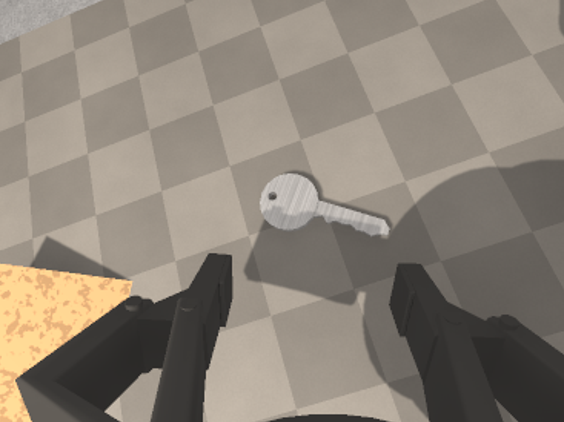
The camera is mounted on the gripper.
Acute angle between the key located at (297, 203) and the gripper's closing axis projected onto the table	9°
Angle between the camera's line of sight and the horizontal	70°
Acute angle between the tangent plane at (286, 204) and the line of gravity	90°
